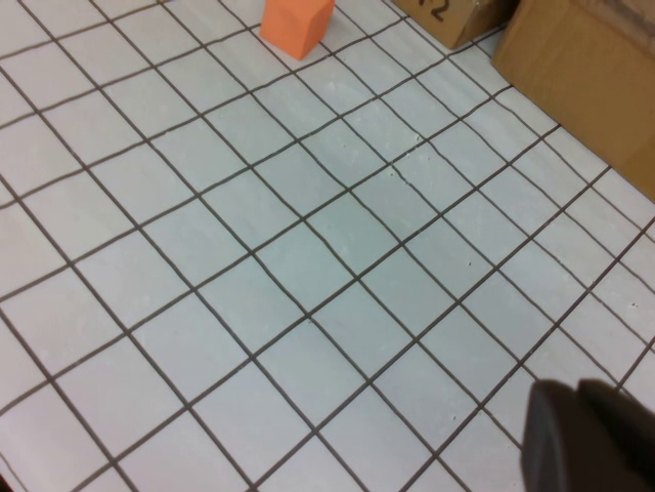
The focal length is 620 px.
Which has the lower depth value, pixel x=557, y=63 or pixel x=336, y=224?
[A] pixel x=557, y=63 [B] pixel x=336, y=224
B

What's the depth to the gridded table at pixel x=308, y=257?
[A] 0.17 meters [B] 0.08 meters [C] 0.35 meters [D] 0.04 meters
C

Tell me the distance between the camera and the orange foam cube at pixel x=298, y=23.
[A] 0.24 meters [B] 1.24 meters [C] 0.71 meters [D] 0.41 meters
D

